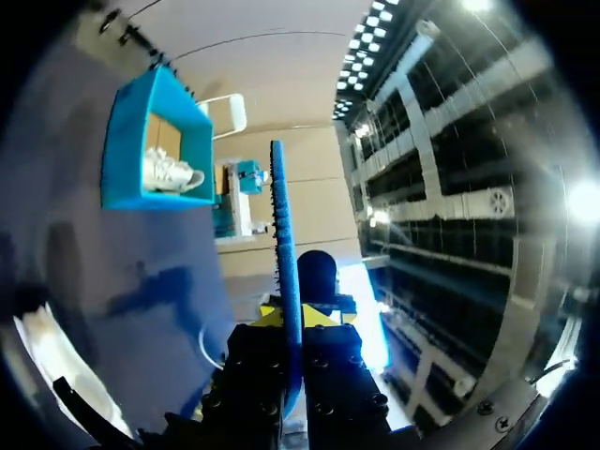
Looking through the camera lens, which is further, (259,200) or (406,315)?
(406,315)

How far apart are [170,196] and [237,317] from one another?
6.877 feet

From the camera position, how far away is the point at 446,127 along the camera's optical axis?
2898 millimetres

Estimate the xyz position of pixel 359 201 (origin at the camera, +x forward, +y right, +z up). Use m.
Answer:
(6.884, 2.232, 1.039)

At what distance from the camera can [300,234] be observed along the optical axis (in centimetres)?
227.7

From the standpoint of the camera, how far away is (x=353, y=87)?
476.4 cm

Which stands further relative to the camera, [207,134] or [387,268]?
[387,268]

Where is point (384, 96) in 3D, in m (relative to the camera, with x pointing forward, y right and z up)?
(4.358, 2.513, 3.860)

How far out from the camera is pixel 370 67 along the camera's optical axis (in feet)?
12.663

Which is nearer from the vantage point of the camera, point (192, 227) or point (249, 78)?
point (192, 227)

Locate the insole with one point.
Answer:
(282,244)

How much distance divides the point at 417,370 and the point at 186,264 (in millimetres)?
7355

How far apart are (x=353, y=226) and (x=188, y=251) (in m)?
1.979

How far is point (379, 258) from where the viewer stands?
20.210 ft

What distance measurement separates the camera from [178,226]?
1.961ft

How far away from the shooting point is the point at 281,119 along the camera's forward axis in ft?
7.833

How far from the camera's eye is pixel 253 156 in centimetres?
241.1

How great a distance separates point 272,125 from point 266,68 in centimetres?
91.6
